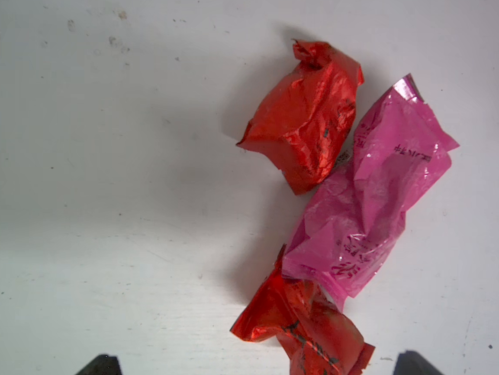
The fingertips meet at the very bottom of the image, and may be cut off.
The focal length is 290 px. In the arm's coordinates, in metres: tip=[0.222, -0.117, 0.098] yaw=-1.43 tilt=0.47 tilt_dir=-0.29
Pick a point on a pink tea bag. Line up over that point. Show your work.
Pink tea bag: pixel (352, 223)
Spot straight below the gripper: (232, 280)
Offset right in the picture ~ 0.061 m
Offset up in the picture ~ 0.037 m
Picture right, in the arm's axes = (cos(yaw), sin(yaw)) = (cos(-1.43), sin(-1.43)) = (0.140, -0.990)
Picture up, in the arm's axes = (-sin(yaw), cos(yaw)) = (0.990, 0.140)
Move = offset right * picture right + offset up * picture up = 0.061 * (0.140, -0.990) + 0.037 * (0.990, 0.140) = (0.045, -0.055) m
Goal = tip + move = (0.222, -0.117) + (0.045, -0.055) = (0.267, -0.172) m
Distance to move = sqrt(0.045**2 + (-0.055)**2) = 0.071 m
Lined up before moving (within 0.02 m)? 0.071 >= 0.02, so no
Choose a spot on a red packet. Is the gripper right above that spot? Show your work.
Red packet: pixel (300, 124)
Spot straight below the gripper: (232, 280)
Offset right in the picture ~ 0.033 m
Offset up in the picture ~ 0.086 m
Picture right, in the arm's axes = (cos(yaw), sin(yaw)) = (cos(-1.43), sin(-1.43)) = (0.140, -0.990)
Picture up, in the arm's axes = (-sin(yaw), cos(yaw)) = (0.990, 0.140)
Move = offset right * picture right + offset up * picture up = 0.033 * (0.140, -0.990) + 0.086 * (0.990, 0.140) = (0.090, -0.021) m
Goal = tip + move = (0.222, -0.117) + (0.090, -0.021) = (0.312, -0.138) m
Distance to move = sqrt(0.090**2 + (-0.021)**2) = 0.092 m
Lined up (within 0.02 m)? 0.092 >= 0.02, so no
